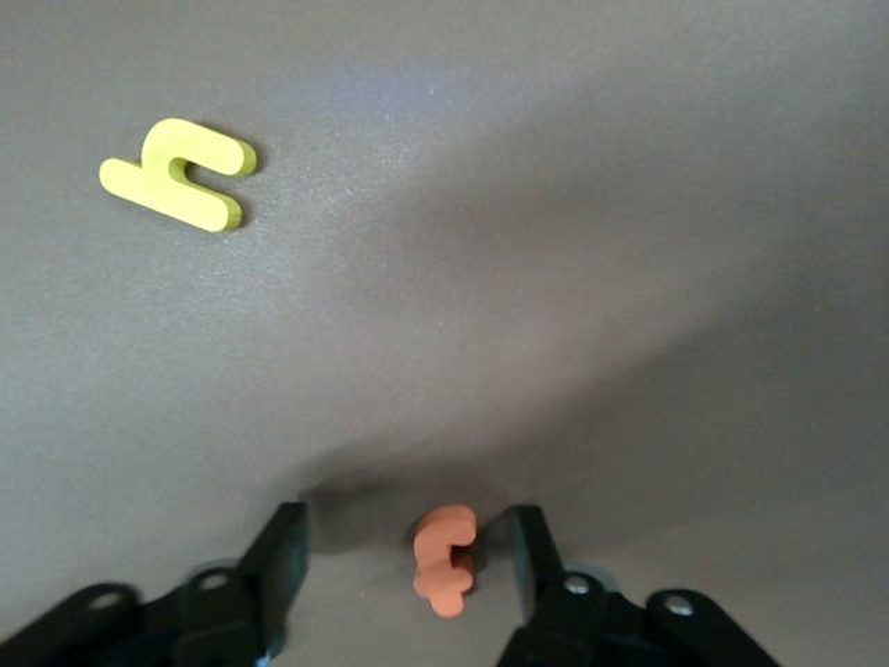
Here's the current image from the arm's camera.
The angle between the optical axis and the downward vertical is 14°.
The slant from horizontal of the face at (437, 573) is 1°.
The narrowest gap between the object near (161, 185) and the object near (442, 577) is 3.6 in.
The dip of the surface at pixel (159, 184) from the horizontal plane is 0°.
